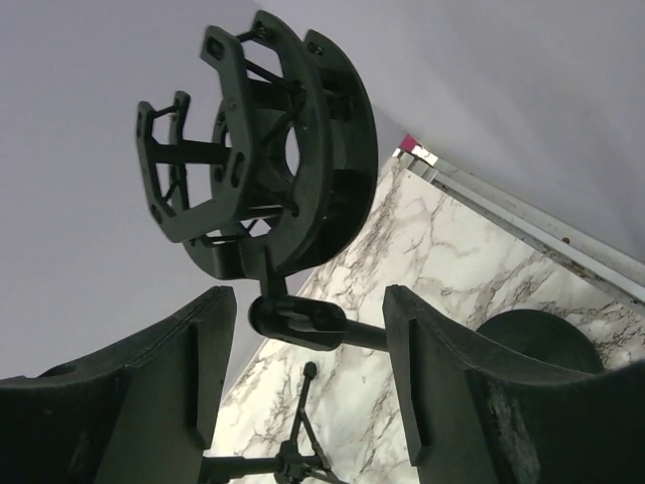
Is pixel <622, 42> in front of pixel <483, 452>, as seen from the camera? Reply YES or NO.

NO.

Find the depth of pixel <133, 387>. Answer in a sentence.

Pixel <133, 387> sits about 0.074 m away.

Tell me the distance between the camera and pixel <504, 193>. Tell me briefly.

Somewhere near 0.419 m.

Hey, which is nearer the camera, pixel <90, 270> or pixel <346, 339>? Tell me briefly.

Pixel <346, 339>, it seems.

